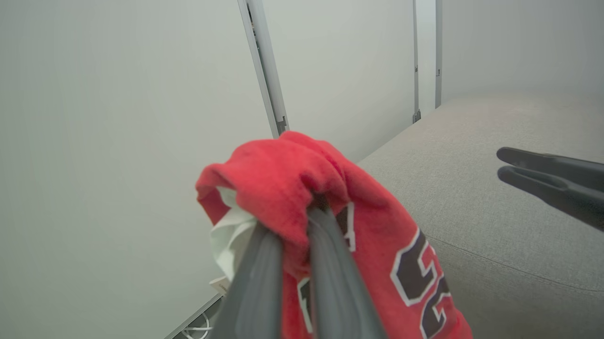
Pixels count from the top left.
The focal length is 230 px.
From the viewpoint, pixel (x=529, y=31) is farther than pixel (x=212, y=306) by approximately 20.5 centimetres.
From the viewpoint, pixel (x=298, y=11) is farther than pixel (x=482, y=322) by approximately 39.0 centimetres.
From the viewpoint, pixel (x=491, y=84) is farther than pixel (x=272, y=94) by approximately 38.9 centimetres.
distance from pixel (x=298, y=11) to pixel (x=529, y=31) is roughly 100.5 centimetres
The distance of pixel (x=212, y=306) from pixel (x=88, y=133) is about 60.8 centimetres.
